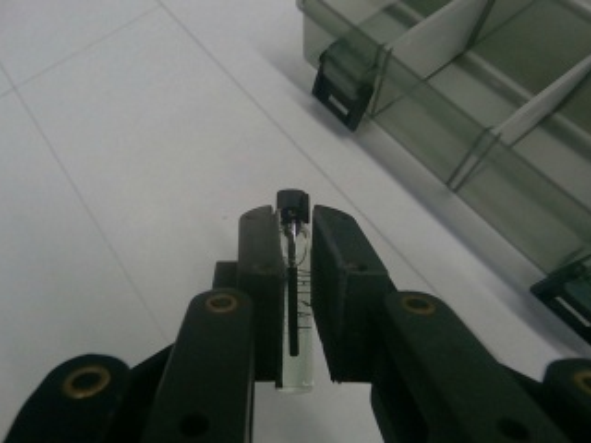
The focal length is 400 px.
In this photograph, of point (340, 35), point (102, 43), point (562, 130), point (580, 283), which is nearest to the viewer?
point (580, 283)

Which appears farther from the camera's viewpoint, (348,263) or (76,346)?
(76,346)

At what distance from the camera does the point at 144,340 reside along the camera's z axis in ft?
0.487

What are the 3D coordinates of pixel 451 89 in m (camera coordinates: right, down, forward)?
(0.071, -0.061, 0.192)

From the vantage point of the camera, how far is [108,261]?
6.32 inches

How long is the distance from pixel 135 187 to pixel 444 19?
14.4 cm

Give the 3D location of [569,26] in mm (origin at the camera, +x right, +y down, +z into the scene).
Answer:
(101, -72, 159)

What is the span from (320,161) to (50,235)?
12.2cm

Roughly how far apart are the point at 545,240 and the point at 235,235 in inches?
4.38

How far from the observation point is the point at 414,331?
0.064 m

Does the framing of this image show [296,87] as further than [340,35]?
Yes

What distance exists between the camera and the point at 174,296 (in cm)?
15.5

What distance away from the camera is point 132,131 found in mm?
186

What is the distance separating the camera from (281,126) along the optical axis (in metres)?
0.186

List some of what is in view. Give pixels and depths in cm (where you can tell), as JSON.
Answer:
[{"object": "thin clear tube", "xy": [294, 305]}, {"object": "black clips", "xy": [340, 93], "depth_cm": 17.4}]

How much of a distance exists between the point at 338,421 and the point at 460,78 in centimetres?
15.9

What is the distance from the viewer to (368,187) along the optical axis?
17.4 centimetres

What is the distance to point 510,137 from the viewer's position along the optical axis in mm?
164
